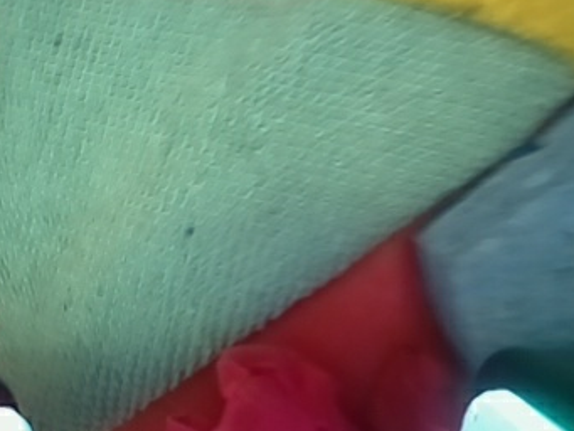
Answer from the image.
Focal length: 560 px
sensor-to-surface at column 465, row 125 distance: 8 centimetres
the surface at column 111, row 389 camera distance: 9 centimetres
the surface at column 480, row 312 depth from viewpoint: 8 centimetres
